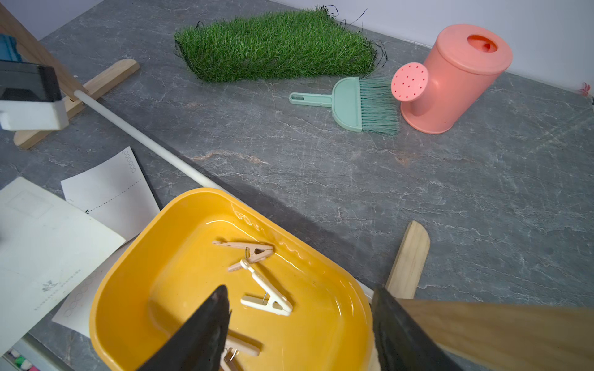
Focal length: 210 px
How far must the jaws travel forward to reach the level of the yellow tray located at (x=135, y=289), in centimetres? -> 8.9 centimetres
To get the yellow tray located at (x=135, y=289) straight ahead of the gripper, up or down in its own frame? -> down
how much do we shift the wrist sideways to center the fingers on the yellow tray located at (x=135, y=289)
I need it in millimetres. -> 180 millimetres left
